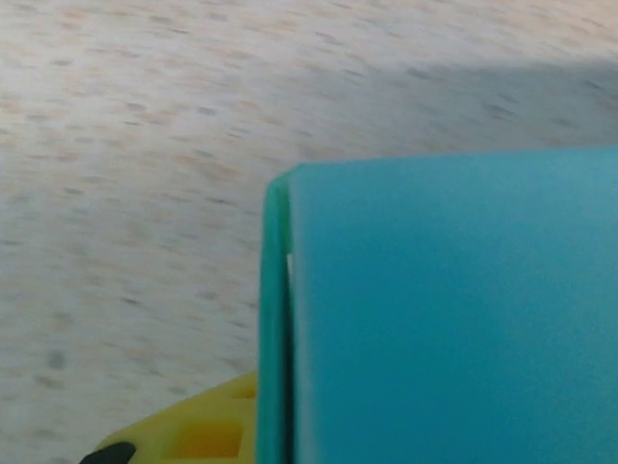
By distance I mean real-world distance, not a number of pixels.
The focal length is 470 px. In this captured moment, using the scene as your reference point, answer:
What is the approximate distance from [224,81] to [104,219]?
6.3cm

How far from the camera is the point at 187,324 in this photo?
13.8cm

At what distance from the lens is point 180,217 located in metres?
0.149

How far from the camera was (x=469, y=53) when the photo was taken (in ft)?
0.543

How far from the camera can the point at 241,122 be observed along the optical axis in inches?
6.25

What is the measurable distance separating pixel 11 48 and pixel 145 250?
0.100 m

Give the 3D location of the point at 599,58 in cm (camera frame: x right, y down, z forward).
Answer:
(10.1, -6.1, 16.4)

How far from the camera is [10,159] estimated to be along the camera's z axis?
156mm

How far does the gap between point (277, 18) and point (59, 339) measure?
0.132 meters

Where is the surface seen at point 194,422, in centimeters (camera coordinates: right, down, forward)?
(-1.7, 2.8, 7.0)

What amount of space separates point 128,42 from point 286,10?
6.0 cm

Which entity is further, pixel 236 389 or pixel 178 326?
pixel 178 326

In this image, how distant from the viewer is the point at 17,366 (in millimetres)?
135

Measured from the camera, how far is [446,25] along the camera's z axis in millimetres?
170

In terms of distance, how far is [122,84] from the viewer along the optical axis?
165mm

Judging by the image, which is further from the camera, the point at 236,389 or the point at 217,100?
the point at 217,100
